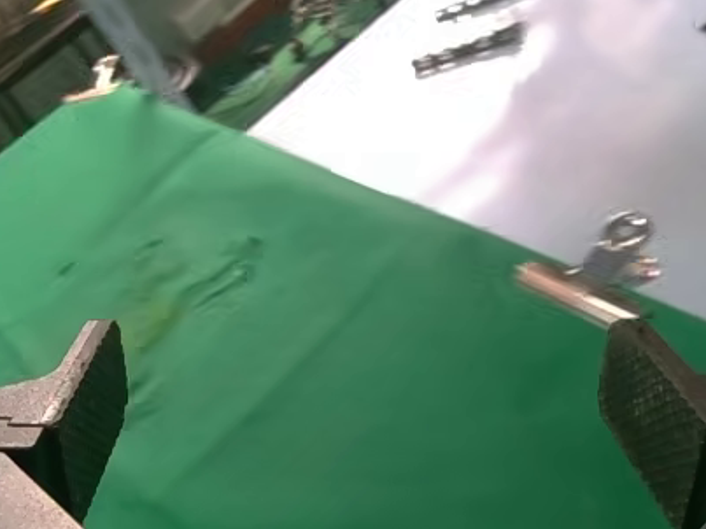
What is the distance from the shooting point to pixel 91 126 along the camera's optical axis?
83.8 centimetres

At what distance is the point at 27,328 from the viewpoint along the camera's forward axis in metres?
0.62

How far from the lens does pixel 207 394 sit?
482 millimetres

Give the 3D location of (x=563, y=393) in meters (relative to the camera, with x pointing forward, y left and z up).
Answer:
(0.395, -0.108, -0.066)

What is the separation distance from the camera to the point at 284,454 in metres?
0.43

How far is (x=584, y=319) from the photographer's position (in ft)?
1.38

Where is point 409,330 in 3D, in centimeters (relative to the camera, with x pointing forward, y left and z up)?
(46.0, -3.3, -4.0)

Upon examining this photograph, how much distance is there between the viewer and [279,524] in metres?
0.40

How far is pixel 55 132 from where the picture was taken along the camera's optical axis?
0.87 m

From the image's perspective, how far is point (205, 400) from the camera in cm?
48.0

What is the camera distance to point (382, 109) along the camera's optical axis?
2.375ft
